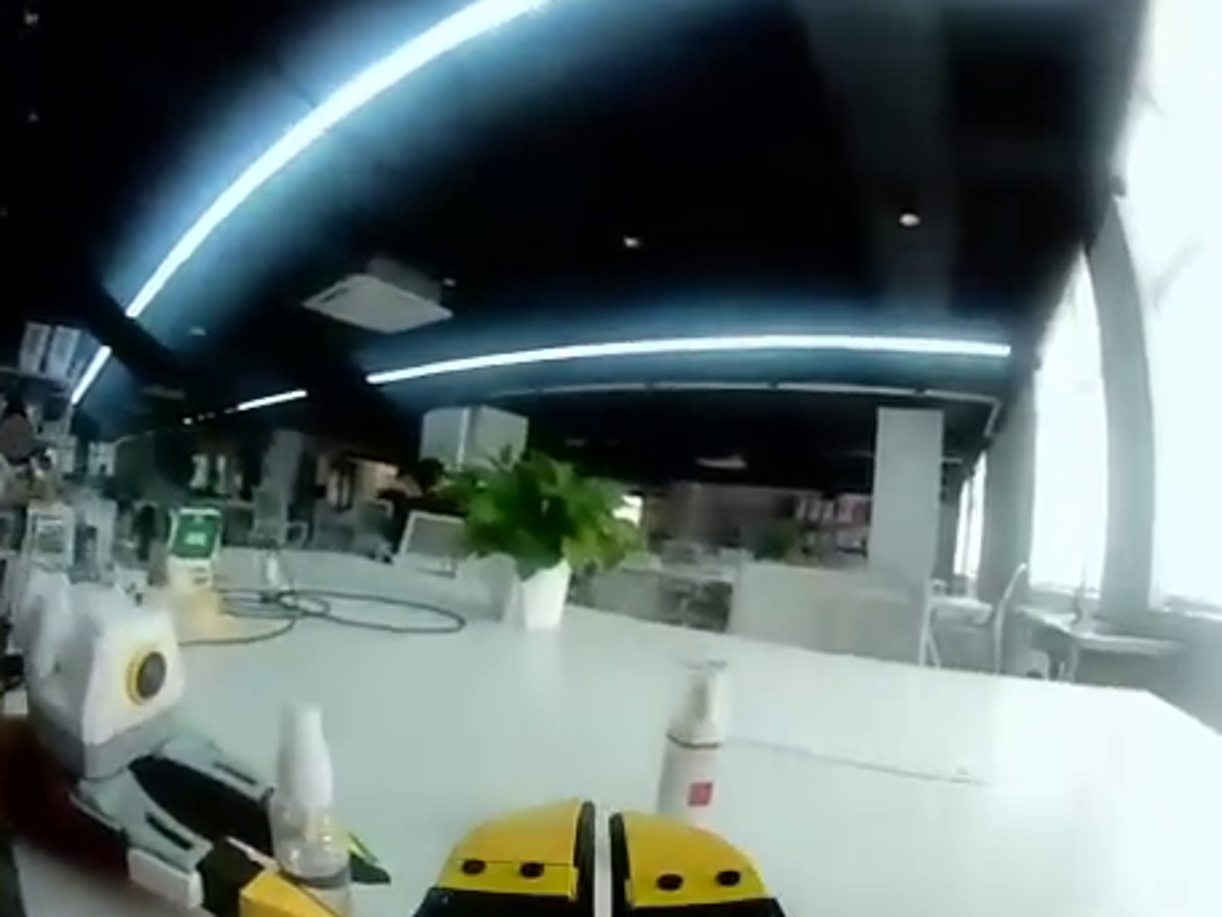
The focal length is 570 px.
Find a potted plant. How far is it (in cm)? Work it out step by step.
Location: (534, 510)
Opposite edges: (493, 557), (612, 484)
Span in pixels = √((612 - 493)² + (557 - 484)²) = 140 px
True span ≈ 24.5 cm
Depth = focal length × true span / span in pixels = 570 × 24.5 / 140 = 99.8 cm
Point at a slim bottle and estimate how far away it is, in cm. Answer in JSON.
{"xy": [309, 840], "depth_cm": 16.9}
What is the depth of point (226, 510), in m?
4.347
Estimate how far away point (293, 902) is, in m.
0.151
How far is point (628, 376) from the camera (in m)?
4.722
